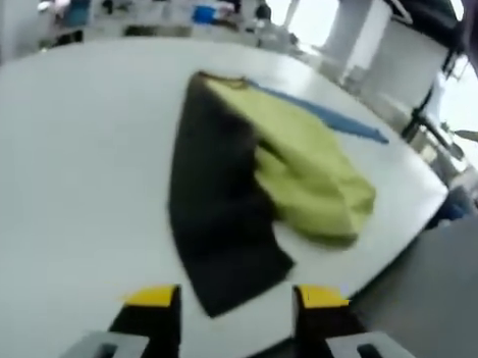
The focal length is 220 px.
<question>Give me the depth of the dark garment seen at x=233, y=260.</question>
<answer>Roughly 17.0 cm.</answer>
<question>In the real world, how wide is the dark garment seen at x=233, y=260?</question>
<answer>Approximately 8.9 cm.</answer>
